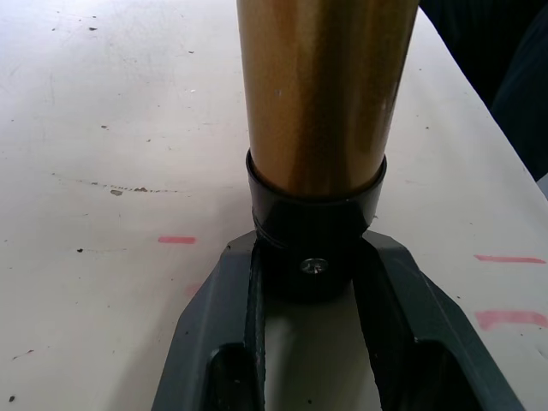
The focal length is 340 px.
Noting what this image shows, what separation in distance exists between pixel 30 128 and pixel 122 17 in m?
0.11

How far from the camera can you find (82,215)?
0.363 feet

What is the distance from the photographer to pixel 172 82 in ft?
0.55

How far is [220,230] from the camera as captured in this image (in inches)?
4.27

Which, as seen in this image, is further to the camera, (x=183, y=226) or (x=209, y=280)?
(x=183, y=226)

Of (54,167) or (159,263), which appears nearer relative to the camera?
(159,263)

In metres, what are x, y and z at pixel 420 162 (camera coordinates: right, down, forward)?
(0.061, -0.017, 0.139)

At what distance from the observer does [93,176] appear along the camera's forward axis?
122 mm

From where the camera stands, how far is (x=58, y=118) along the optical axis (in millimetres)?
145

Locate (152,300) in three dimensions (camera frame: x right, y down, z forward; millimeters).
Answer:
(-33, 26, 92)

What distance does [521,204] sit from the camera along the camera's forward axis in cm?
12.7

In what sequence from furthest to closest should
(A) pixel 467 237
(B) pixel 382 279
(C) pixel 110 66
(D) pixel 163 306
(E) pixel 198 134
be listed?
1. (C) pixel 110 66
2. (E) pixel 198 134
3. (A) pixel 467 237
4. (D) pixel 163 306
5. (B) pixel 382 279

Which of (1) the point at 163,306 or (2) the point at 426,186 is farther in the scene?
(2) the point at 426,186

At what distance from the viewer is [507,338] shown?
91mm

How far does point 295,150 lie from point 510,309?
8.5 centimetres

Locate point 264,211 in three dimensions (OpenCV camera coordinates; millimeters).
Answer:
(-2, 2, 74)

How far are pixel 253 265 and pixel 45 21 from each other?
220mm

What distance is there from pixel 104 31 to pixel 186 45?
0.05m

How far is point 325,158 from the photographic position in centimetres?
6.1

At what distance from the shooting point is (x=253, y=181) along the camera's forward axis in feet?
0.23

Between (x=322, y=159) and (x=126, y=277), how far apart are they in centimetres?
6.9

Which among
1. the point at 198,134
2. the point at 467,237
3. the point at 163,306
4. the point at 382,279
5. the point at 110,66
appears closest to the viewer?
the point at 382,279

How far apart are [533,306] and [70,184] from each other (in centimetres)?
15.5
